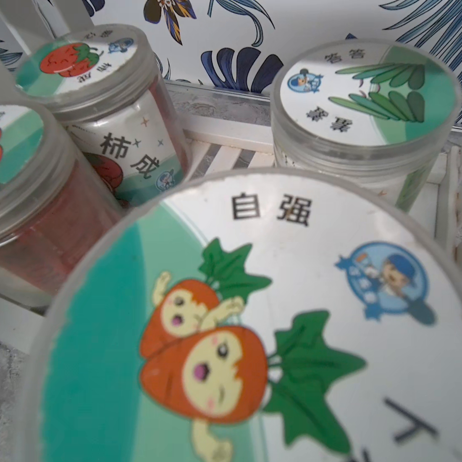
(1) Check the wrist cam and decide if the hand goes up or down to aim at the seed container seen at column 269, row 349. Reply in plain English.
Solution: Up, in the image.
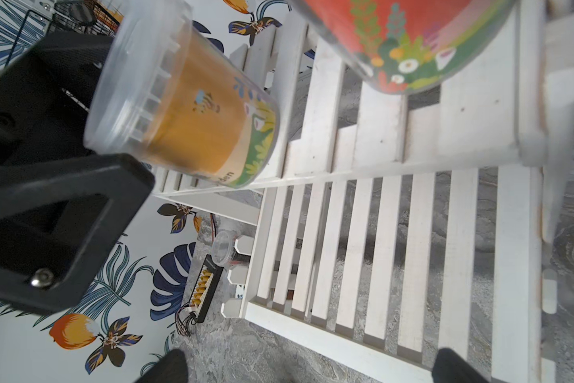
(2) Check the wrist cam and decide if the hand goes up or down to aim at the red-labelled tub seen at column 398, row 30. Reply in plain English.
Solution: Up, in the image.
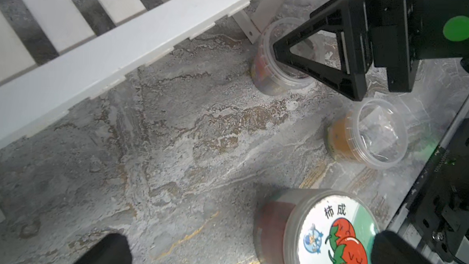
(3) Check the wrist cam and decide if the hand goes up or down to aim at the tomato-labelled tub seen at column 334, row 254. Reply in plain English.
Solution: Down, in the image.
